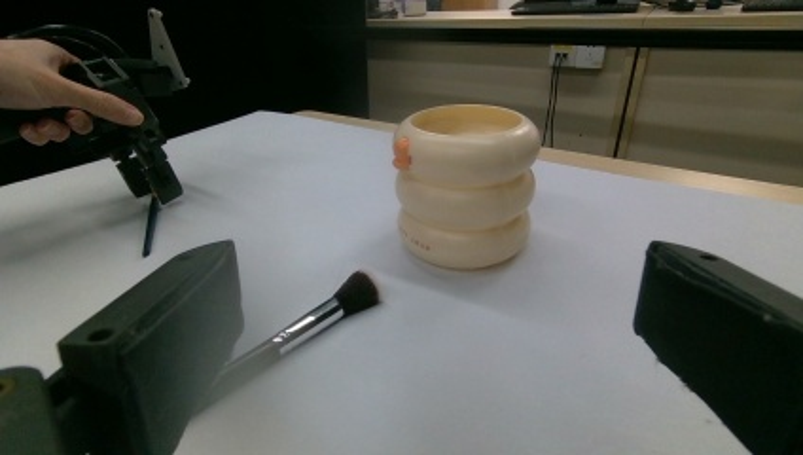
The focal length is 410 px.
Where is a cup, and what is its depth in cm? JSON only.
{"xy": [468, 184], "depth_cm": 26.1}
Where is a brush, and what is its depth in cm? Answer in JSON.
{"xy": [313, 323], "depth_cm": 24.7}
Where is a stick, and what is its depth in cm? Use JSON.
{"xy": [148, 228], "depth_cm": 37.0}
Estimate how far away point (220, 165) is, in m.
0.51
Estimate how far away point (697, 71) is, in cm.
123.2
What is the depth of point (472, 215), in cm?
27.1
